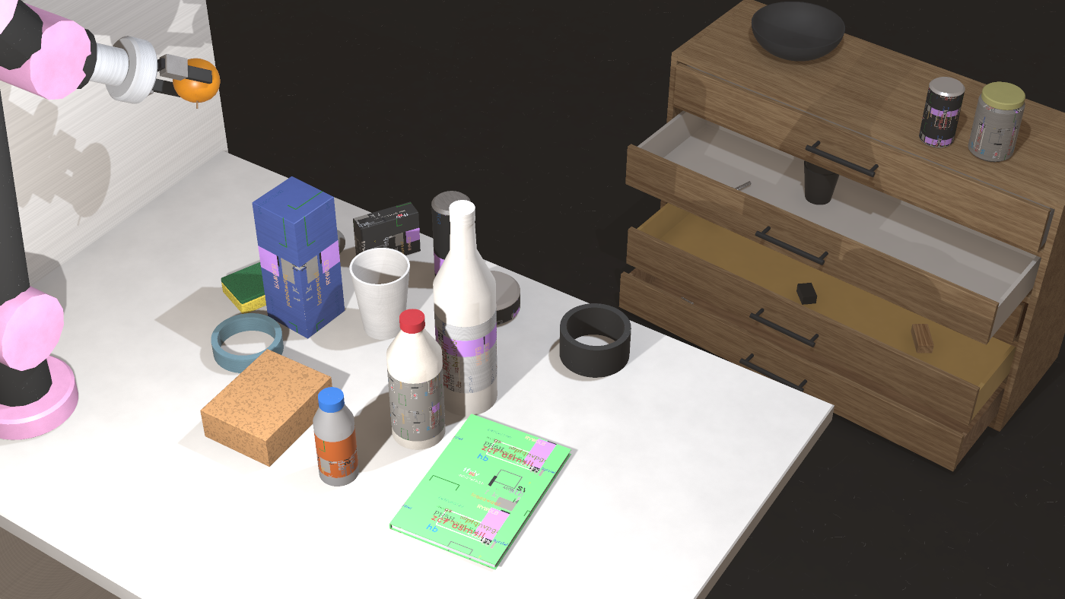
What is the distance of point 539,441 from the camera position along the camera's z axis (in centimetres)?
191.0

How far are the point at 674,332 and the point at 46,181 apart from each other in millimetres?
1623

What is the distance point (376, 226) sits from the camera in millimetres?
2146

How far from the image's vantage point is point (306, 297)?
2.025 meters

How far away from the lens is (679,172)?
311.5cm

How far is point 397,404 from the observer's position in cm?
187.1

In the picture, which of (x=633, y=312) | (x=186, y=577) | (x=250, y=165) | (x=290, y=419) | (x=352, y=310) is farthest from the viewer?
(x=633, y=312)

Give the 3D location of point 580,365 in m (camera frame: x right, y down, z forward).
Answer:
(0.062, 0.085, 2.004)

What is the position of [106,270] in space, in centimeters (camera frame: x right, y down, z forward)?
(-60.0, -4.1, 217.5)

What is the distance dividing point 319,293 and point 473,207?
1.139 ft

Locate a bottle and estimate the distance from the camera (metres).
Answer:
(335, 438), 1.811 metres

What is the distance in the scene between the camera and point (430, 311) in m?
2.111

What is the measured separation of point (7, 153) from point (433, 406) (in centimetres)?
57.2

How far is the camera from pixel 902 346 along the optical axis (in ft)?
10.448

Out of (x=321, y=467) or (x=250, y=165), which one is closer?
(x=321, y=467)

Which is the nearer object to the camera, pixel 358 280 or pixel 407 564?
pixel 407 564

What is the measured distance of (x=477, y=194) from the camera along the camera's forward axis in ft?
12.452

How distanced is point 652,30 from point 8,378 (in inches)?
111.57
